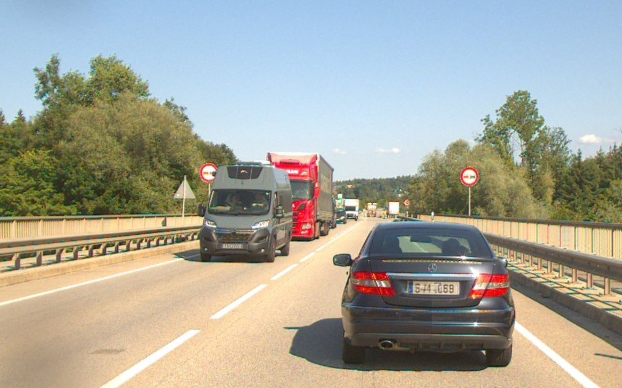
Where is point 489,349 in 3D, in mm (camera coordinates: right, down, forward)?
(1547, 1285, 8495)

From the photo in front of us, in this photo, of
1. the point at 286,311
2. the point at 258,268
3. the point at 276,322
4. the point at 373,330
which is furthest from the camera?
the point at 258,268

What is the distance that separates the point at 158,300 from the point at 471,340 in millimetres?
8986

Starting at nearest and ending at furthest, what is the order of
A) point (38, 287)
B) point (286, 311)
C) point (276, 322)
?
point (276, 322) → point (286, 311) → point (38, 287)

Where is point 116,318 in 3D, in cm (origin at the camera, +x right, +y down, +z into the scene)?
(-264, 162, 1379)

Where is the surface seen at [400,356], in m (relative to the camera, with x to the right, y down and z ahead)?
(0.79, 1.38, 8.78)

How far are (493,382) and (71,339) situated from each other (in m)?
5.21

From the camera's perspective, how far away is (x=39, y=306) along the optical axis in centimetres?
1537

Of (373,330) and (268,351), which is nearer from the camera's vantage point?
(373,330)

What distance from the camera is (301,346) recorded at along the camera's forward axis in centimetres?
1108

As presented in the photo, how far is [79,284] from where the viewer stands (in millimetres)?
19461

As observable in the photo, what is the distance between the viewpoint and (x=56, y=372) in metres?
9.35

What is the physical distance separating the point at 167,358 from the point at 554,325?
220 inches

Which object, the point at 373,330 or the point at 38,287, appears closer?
the point at 373,330

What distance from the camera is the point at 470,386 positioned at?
8480 mm

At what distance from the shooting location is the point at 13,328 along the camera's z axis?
12555 millimetres

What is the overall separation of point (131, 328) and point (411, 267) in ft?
17.0

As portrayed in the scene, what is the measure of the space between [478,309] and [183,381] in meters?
2.66

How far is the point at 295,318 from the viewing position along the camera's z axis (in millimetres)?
13944

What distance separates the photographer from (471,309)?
337 inches

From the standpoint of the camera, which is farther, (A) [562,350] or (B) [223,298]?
(B) [223,298]

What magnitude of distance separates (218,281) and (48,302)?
5.02 meters

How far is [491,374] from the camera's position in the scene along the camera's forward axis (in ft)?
29.8
